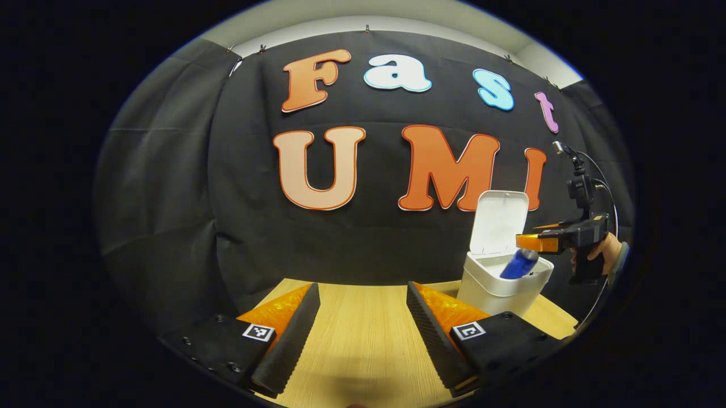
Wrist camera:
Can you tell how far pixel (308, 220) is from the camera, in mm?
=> 595 mm
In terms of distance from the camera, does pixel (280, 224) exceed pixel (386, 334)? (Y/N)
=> Y
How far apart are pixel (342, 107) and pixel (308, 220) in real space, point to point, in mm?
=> 441 mm
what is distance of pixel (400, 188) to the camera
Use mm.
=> 564 mm
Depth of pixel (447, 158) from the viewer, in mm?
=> 533 mm
